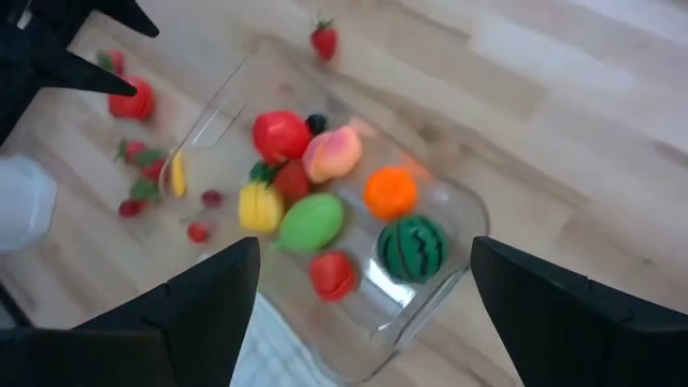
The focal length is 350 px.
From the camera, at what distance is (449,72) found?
369mm

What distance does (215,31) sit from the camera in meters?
0.46

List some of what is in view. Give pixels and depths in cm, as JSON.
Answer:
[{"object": "striped watermelon ball", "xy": [414, 247], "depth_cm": 29.0}, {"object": "orange", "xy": [389, 191], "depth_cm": 32.4}]

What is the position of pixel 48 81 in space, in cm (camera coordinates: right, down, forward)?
(-20.8, -7.9, 24.6)

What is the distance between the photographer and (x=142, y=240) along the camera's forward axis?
439 millimetres

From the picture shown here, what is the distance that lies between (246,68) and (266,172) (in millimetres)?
156

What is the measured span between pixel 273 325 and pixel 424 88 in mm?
293

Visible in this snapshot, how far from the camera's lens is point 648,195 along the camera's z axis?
0.996 ft

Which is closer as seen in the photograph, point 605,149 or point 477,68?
point 605,149

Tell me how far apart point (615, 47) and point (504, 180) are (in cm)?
16.2

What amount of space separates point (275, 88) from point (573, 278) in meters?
0.40

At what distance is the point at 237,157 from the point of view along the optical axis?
1.383 ft

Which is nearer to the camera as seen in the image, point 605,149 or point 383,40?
point 605,149

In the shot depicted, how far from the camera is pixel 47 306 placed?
0.46m

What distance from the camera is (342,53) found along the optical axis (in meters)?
0.41

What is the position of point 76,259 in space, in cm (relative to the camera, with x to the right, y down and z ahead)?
(-35.4, 8.9, 46.3)

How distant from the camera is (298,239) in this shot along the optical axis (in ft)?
1.12

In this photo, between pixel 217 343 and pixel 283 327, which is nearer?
pixel 217 343
